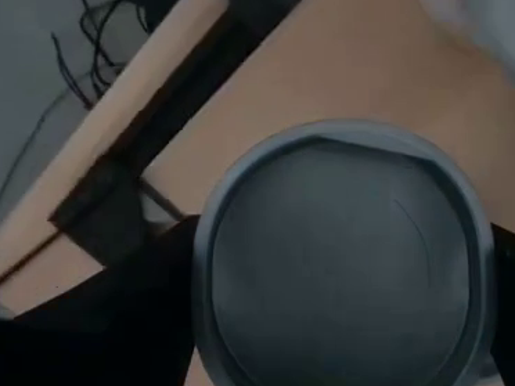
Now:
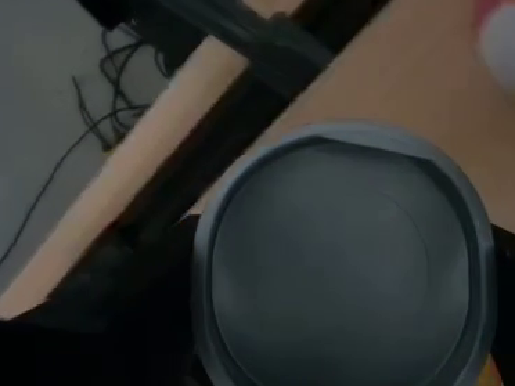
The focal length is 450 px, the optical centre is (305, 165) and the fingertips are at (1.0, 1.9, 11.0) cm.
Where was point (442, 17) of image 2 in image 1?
out of view
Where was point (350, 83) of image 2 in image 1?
[312, 21]
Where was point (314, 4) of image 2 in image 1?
out of view
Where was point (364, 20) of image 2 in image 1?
out of view
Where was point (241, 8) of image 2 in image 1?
out of view
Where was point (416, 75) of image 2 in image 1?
[365, 13]
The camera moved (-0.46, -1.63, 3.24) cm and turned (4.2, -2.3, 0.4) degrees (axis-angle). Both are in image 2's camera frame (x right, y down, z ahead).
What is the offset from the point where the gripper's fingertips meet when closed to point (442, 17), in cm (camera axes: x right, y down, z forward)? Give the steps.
Match in image 1: out of view, so can't triangulate
Depth by eye ≈ 12.9 cm
Right of the camera = (x − centre x) × depth ÷ focal length = (442 − 305) × 12.9 ÷ 450 = 3.9 cm
Down from the camera = (y − centre y) × depth ÷ focal length = (17 − 165) × 12.9 ÷ 450 = -4.2 cm
Offset = (right, down, depth) − fingertips = (3.9, -4.2, 12.9) − (1.0, 1.9, 11.0) = (2.9, -6.1, 1.9) cm
Between the fingers? no
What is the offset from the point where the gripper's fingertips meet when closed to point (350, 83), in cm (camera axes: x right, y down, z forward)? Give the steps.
Match in image 1: (312, 21)
Lens distortion: small
Without the rotation = (312, 21) rotated by (-4.2, 2.3, -0.4) degrees = (329, 56)
Parallax in y = 56 − 83 = -27 px
Pixels from centre = 56 − 165 = -109 px
Depth = (focal length × move down − pixels from centre × move ahead) ÷ parallax = (450 × (-1.63) − (-109) × 3.24) ÷ (-27) = (-733.5 − (-353.16)) ÷ (-27) = -380.34 ÷ (-27) = 14.1 cm
Right of the camera = (x − centre x) × depth ÷ focal length = (350 − 305) × 14.1 ÷ 450 = 1.4 cm
Down from the camera = (y − centre y) × depth ÷ focal length = (83 − 165) × 14.1 ÷ 450 = -2.6 cm
Offset = (right, down, depth) − fingertips = (1.4, -2.6, 14.1) − (1.0, 1.9, 11.0) = (0.4, -4.5, 3.1) cm
Between the fingers? no
